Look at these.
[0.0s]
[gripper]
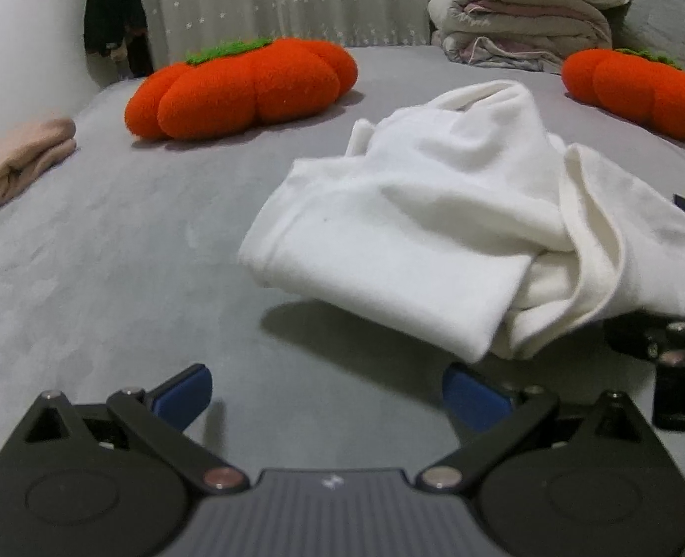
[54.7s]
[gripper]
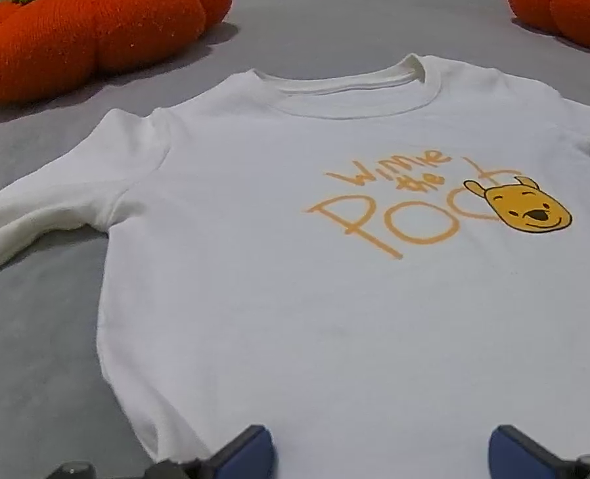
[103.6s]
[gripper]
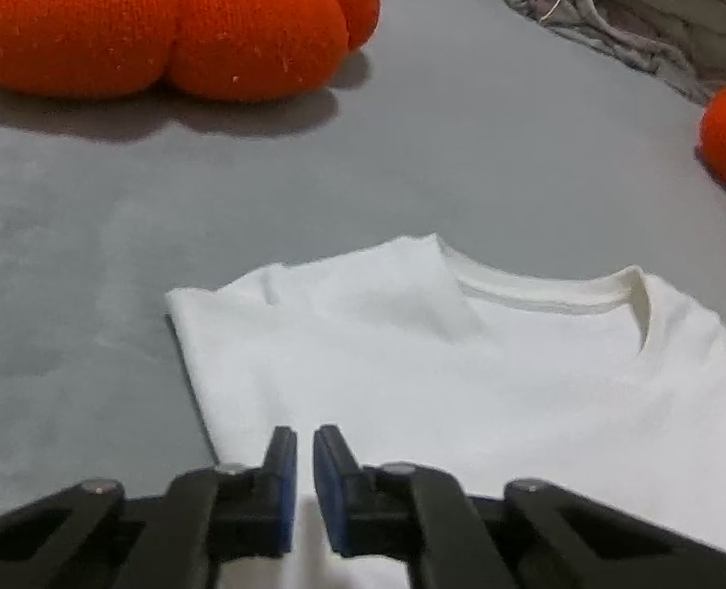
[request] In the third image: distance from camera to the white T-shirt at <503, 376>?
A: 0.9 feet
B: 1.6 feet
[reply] A: 0.9 feet
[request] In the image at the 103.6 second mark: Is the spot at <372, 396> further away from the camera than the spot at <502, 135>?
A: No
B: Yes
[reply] A: No
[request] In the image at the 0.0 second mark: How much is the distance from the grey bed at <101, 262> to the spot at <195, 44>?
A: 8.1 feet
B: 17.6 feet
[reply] A: 8.1 feet
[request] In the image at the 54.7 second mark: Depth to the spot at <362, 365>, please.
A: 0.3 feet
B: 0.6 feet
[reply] B: 0.6 feet
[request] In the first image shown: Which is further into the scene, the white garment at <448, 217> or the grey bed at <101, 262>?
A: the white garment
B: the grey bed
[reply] B: the grey bed
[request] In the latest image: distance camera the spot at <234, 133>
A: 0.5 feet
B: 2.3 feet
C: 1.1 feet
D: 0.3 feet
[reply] C: 1.1 feet
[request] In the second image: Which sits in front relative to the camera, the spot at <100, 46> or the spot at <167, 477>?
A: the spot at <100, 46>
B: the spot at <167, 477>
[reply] B: the spot at <167, 477>
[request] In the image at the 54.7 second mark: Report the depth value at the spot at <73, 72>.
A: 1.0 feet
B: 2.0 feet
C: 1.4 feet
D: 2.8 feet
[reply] C: 1.4 feet
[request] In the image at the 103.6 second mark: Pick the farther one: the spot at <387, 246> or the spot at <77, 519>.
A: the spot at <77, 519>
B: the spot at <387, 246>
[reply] B: the spot at <387, 246>
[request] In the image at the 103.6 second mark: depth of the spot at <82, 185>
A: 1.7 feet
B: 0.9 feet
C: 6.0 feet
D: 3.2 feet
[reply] B: 0.9 feet
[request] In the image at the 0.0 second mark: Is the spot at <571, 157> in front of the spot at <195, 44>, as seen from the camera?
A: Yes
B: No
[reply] A: Yes
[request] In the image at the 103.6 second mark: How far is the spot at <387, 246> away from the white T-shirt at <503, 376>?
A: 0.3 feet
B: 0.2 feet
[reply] A: 0.3 feet
